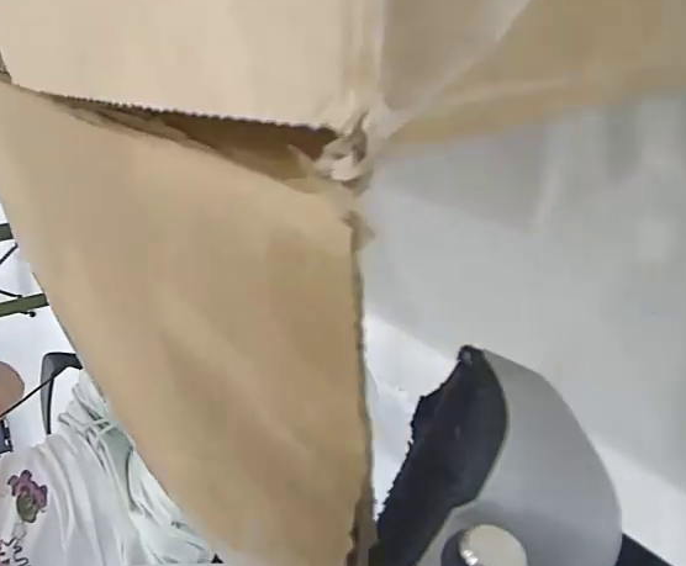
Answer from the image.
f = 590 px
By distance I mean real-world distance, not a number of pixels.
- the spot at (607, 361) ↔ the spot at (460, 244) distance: 73 mm
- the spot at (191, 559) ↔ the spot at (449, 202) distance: 782 mm
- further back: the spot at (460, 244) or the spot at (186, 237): the spot at (460, 244)
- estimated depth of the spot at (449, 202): 276 mm
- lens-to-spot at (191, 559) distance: 849 mm
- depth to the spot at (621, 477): 242 mm
